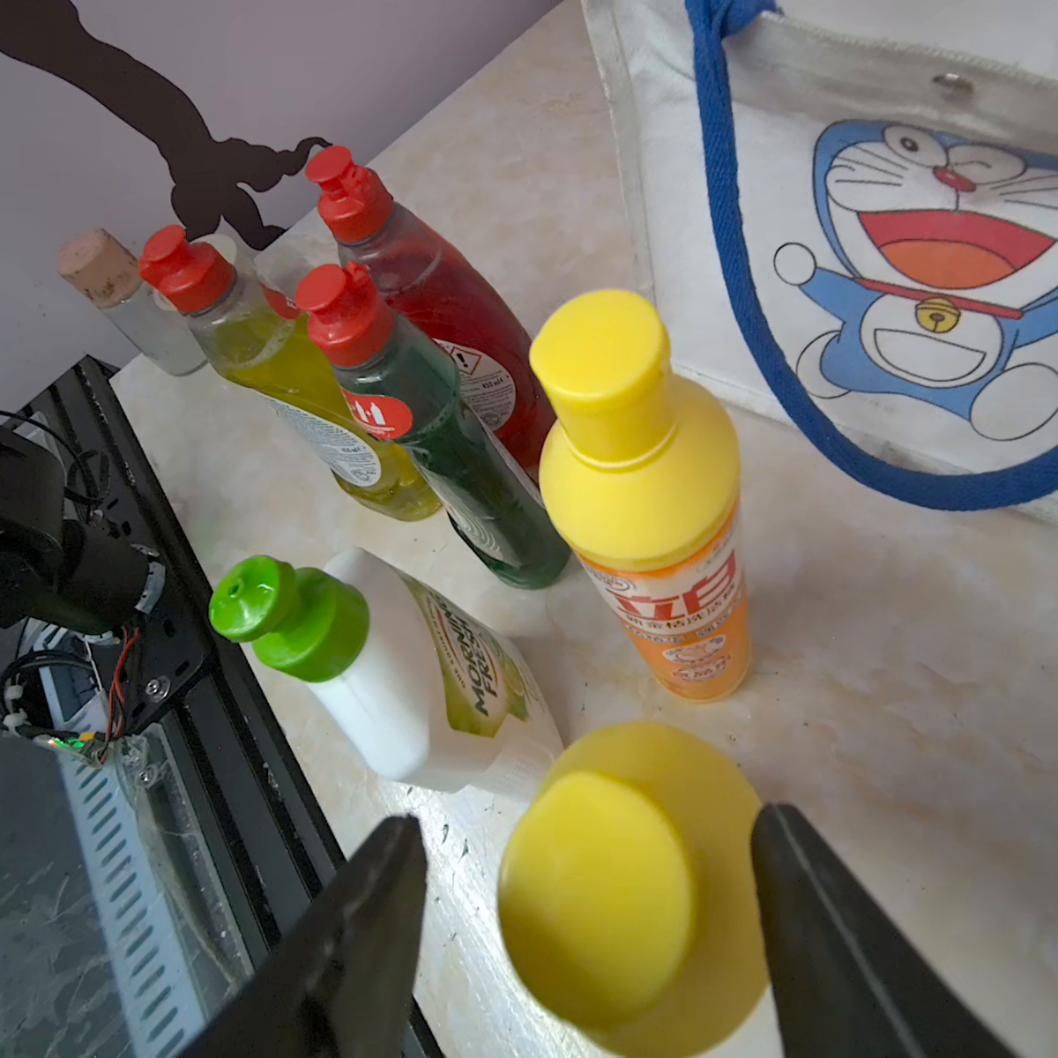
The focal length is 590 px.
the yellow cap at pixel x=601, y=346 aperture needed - 0.026 m
